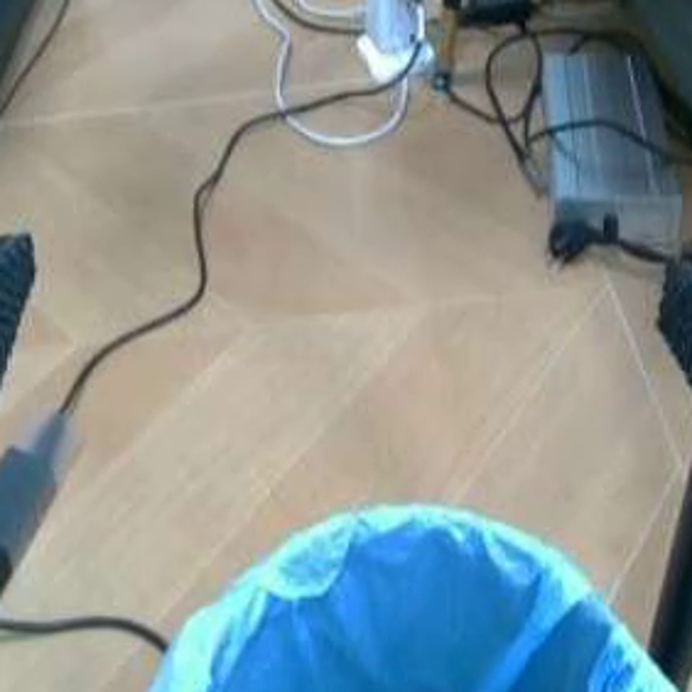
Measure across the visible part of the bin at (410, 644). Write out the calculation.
Physical size ≈ 22.1 cm
Endpoints: (173, 642), (640, 647)
Size in the image = √((640 − 173)² + (647 − 642)²) = 467 px
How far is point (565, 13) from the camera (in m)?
1.27
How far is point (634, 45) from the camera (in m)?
1.17
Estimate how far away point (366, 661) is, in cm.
46.2
